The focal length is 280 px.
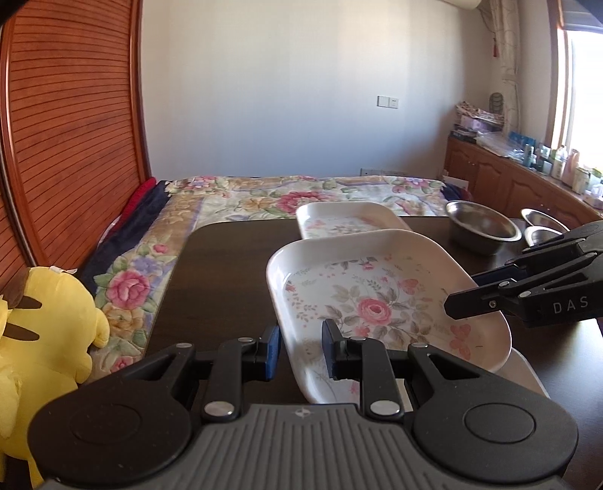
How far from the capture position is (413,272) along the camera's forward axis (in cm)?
20.5

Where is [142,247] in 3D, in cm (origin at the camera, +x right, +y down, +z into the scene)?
(-47.0, -4.7, 72.2)

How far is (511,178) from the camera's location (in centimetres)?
135.5

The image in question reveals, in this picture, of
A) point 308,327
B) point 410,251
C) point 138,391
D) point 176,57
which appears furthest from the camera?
point 176,57

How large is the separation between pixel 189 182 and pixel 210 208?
33.4 centimetres

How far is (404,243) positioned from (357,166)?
2.042m

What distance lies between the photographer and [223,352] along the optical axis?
0.091 meters

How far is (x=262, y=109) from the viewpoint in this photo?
5.838ft

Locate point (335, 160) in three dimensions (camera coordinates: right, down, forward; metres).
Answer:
(0.240, -0.785, 2.043)

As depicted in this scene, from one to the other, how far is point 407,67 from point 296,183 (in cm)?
140.9

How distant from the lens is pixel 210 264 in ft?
1.069

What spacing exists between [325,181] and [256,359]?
1340mm

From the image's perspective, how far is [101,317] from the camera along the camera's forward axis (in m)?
0.466

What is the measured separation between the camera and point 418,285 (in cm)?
19.7

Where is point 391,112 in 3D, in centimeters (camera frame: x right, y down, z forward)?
(66.1, -115.1, 185.0)

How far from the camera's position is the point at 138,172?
999mm

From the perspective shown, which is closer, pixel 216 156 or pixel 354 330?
pixel 354 330

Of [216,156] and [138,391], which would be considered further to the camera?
[216,156]

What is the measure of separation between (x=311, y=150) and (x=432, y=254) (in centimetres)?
197.1

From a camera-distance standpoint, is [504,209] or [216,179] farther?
[504,209]

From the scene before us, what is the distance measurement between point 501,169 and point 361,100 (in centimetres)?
110.9

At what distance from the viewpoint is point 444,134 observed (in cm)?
195.2

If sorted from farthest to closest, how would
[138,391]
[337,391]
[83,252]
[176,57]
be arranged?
[176,57] → [83,252] → [337,391] → [138,391]
